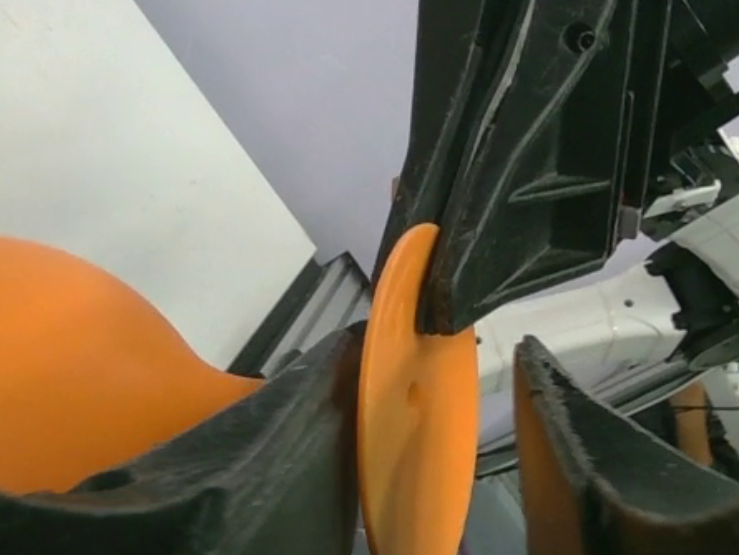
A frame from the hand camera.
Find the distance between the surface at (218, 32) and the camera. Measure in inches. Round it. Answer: 30 in
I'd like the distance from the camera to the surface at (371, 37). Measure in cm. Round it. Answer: 74 cm
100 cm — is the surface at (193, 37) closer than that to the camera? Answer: yes
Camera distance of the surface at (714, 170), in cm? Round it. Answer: 33 cm
